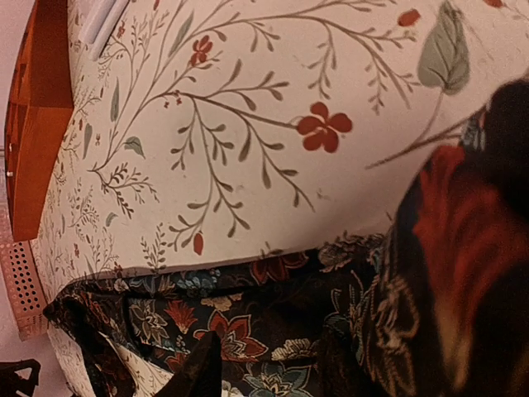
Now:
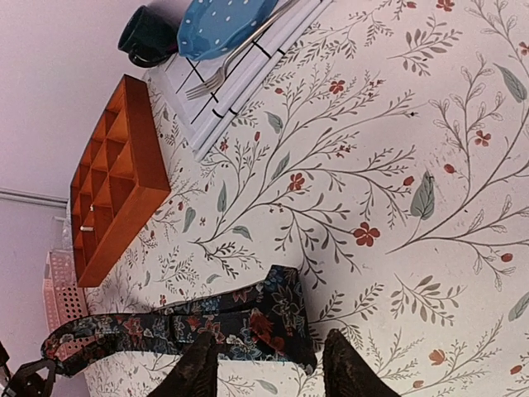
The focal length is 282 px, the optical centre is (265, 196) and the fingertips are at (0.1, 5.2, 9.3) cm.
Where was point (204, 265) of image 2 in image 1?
[102, 201]
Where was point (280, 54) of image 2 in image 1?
out of view
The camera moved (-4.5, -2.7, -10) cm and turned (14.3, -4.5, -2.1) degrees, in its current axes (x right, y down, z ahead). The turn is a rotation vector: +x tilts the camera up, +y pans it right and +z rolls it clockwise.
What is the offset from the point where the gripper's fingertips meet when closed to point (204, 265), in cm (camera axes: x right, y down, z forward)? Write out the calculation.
Same point in image 1: (102, 201)
Lens distortion: too large to triangulate
Depth by eye ≈ 29.6 cm
Right of the camera ≈ -6.7 cm
Down from the camera ≈ 7.5 cm
From the fingertips = (right, down, depth) − fingertips = (-6.7, 7.5, 29.6) − (0.1, 5.2, 9.3) = (-6.8, 2.3, 20.3) cm
Would closing now pinch that exact spot? no
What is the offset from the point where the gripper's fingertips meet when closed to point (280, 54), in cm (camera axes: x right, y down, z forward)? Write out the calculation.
Same point in image 1: out of view, so can't triangulate
Depth by eye ≈ 26.4 cm
Right of the camera ≈ 1.5 cm
Down from the camera ≈ -14.6 cm
From the fingertips = (right, down, depth) − fingertips = (1.5, -14.6, 26.4) − (0.1, 5.2, 9.3) = (1.4, -19.8, 17.1) cm
Would closing now pinch that exact spot? no
